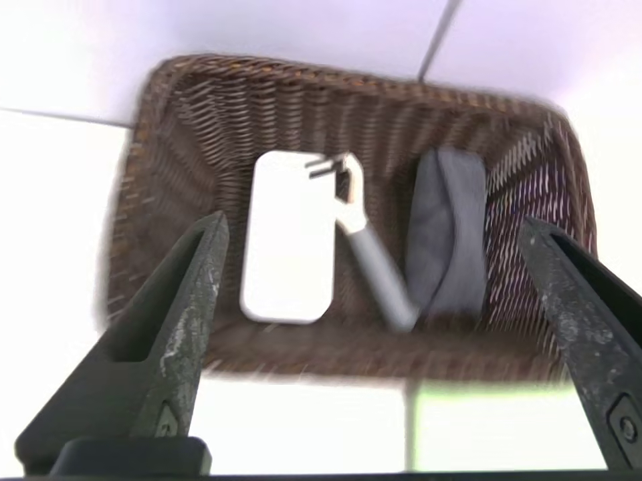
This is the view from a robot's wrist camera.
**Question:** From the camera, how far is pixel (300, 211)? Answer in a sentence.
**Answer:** Pixel (300, 211) is at a depth of 0.335 meters.

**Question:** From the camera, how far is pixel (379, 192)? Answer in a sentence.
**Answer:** Pixel (379, 192) is at a depth of 0.376 meters.

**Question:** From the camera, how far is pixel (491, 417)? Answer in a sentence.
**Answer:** Pixel (491, 417) is at a depth of 0.327 meters.

